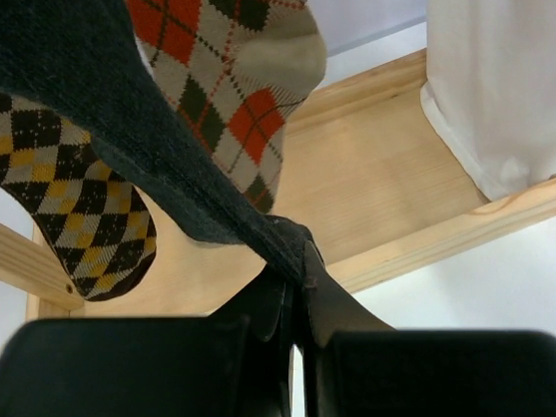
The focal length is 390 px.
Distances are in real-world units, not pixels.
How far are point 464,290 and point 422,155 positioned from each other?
162 millimetres

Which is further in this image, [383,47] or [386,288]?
[383,47]

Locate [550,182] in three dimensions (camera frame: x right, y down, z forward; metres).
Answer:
(0.248, -0.024, 0.341)

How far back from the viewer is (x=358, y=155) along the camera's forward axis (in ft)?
1.526

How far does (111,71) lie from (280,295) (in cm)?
6.0

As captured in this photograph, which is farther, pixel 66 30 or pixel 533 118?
pixel 533 118

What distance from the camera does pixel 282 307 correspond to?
0.285 feet

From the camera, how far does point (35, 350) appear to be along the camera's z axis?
1.36 inches

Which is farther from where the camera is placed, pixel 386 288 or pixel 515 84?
pixel 386 288

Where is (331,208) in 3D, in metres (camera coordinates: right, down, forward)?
(0.061, 0.000, 0.437)

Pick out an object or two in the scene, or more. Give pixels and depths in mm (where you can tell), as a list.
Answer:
- dark navy sock (90,92): 67 mm
- yellow-black sock (80,202)
- white translucent garment (518,61): 318 mm
- orange-and-tan sock (234,51)

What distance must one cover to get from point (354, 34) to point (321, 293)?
586 mm

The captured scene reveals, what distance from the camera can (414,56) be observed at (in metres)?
0.462

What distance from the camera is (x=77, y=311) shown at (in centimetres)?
44.8

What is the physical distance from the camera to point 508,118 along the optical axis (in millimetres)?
350

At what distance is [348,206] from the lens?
1.423 ft

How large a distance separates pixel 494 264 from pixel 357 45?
1.269ft

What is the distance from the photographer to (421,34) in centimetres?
55.4
